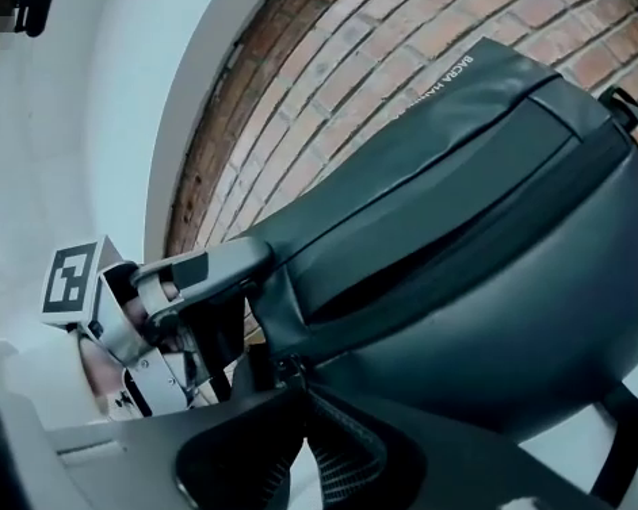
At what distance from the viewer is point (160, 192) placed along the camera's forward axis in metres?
0.560

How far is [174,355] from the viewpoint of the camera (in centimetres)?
10.8

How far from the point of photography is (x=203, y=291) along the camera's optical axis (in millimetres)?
127

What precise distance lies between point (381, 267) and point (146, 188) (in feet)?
2.353

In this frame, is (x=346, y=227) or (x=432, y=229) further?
(x=346, y=227)

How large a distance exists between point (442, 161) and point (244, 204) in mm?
497

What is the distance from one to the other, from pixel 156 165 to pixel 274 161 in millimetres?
361

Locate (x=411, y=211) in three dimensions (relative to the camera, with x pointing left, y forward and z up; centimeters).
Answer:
(-5.0, 10.7, 2.4)

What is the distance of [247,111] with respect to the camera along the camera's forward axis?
0.425 metres

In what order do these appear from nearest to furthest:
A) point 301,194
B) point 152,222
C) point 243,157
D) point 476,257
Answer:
point 476,257 < point 301,194 < point 243,157 < point 152,222

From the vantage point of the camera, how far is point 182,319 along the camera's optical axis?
139 millimetres

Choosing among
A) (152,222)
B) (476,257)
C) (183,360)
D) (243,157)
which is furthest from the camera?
(152,222)

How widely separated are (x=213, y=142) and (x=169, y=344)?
22.08 inches

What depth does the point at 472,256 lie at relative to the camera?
85 millimetres

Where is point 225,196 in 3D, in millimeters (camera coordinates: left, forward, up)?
(261, 547, 170)

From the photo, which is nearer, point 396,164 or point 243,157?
point 396,164

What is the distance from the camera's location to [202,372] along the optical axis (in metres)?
0.137

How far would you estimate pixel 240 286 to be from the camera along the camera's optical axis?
0.158 m

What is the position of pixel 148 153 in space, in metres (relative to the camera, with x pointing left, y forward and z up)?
(0.461, 0.446, 0.299)

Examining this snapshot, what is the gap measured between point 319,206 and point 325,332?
0.092 m

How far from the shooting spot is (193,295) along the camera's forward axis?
0.123m

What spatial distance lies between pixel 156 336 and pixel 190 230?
2.300ft

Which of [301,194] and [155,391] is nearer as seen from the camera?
[155,391]
